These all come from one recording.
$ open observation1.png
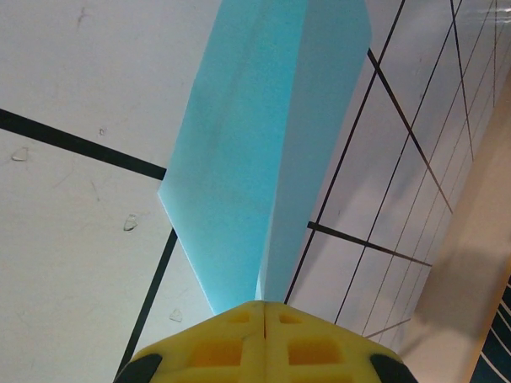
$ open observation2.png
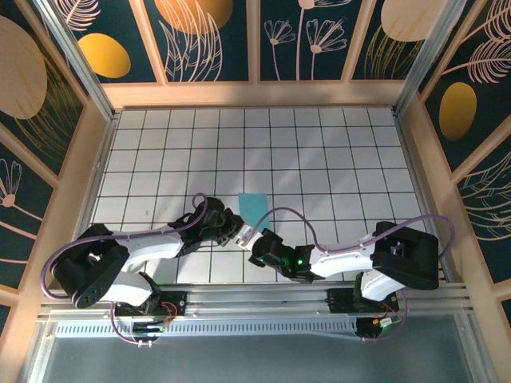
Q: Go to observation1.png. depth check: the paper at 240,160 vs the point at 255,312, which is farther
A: The paper at 240,160
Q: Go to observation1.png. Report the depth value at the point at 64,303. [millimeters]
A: Around 92 millimeters
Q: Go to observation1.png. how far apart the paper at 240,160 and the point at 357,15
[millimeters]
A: Around 100 millimeters
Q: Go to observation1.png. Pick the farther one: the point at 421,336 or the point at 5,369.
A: The point at 421,336
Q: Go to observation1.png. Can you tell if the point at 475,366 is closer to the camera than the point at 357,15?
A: No
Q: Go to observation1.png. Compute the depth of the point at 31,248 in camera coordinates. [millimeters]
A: Around 82 millimeters
